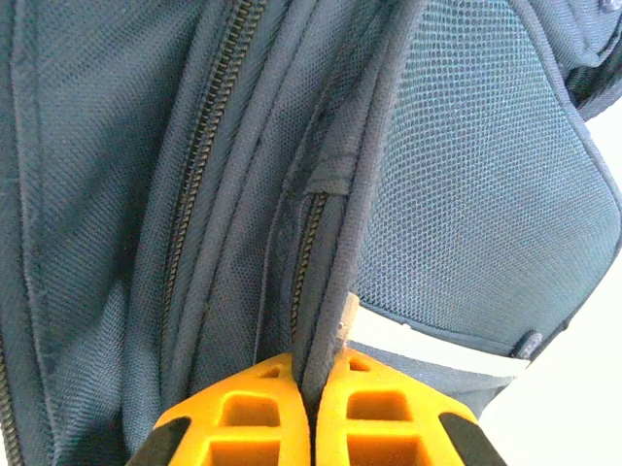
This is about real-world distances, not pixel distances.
The spot at (451, 407) lies at a distance from the spot at (295, 42) of about 0.080 metres.
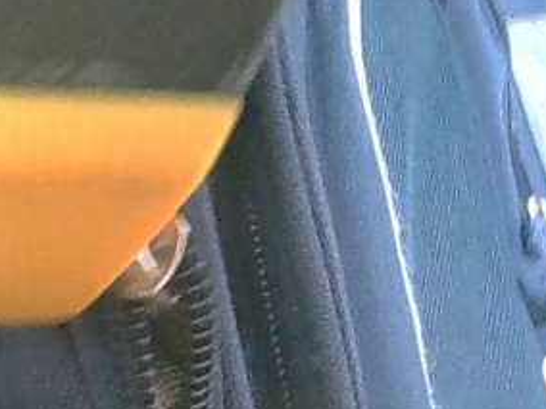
The spot at (185, 152) lies at a distance from the spot at (97, 14) of about 0.009 metres.
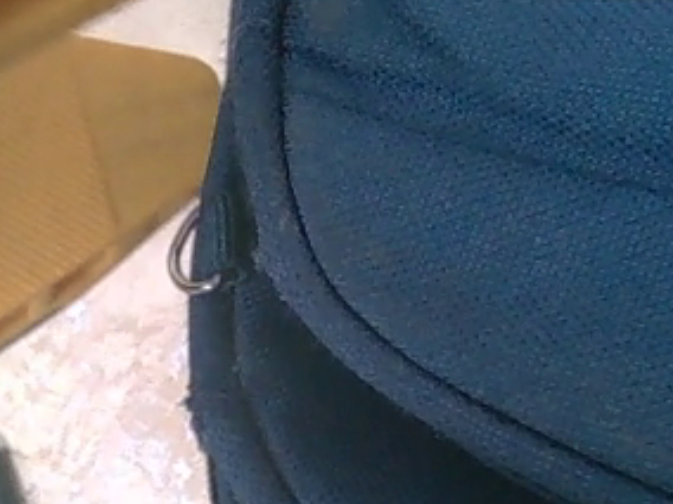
The spot at (95, 183) lies at a distance from the spot at (167, 370) of about 0.136 metres.
